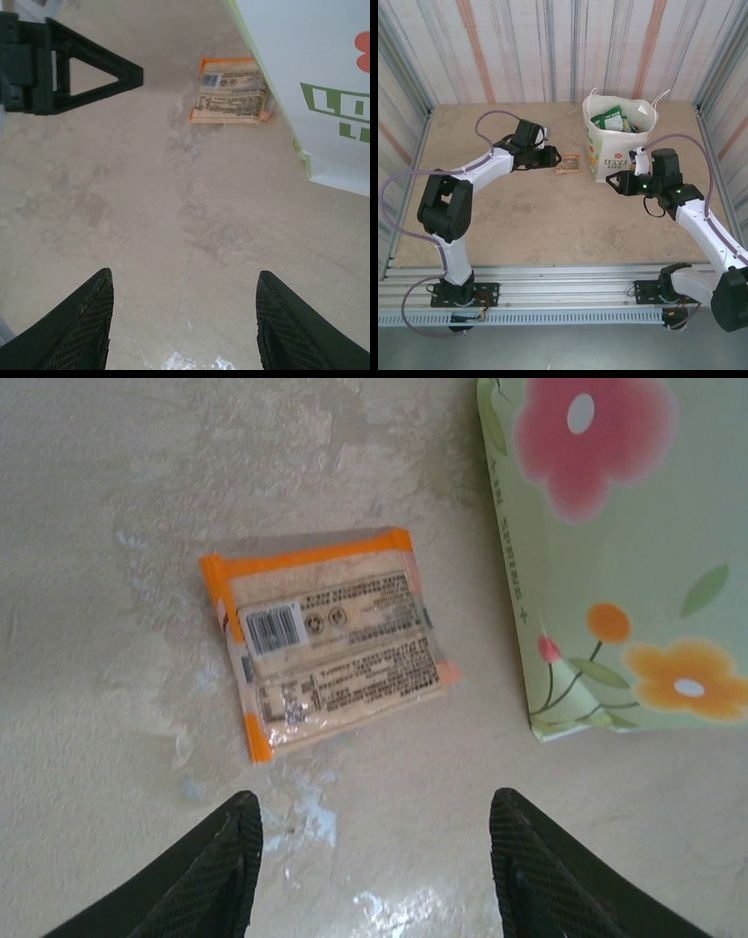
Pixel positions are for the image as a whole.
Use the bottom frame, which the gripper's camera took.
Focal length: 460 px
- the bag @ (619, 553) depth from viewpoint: 15 cm.
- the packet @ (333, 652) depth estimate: 18 cm.
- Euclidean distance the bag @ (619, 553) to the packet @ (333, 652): 11 cm.
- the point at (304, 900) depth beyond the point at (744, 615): 5 cm.
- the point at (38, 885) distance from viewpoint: 14 cm.
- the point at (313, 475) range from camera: 20 cm.
